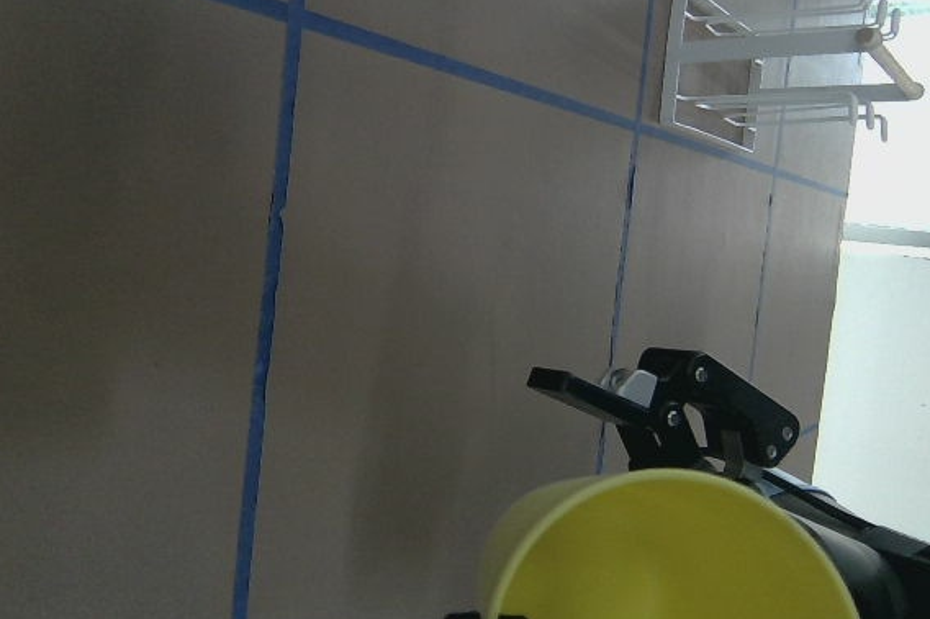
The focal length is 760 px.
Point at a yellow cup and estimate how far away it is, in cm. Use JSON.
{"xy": [652, 552], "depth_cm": 24.4}
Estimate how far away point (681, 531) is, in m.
0.235
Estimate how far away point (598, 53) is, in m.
0.622
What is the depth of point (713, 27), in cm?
78.4
